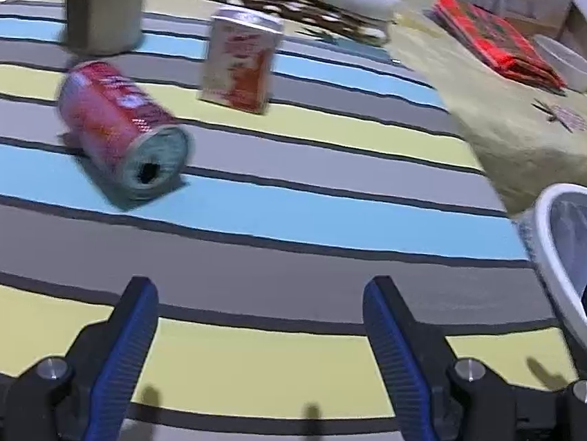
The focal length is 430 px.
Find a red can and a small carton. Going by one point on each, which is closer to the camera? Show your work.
Red can: at (119, 127), depth ~ 21.3 cm
Small carton: at (243, 43), depth ~ 29.8 cm
Comparison: 21.3 < 29.8
Closer: red can
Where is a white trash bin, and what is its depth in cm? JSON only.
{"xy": [573, 224], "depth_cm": 36.8}
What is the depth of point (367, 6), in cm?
70.9
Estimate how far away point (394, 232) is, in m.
0.261
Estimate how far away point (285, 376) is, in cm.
17.5
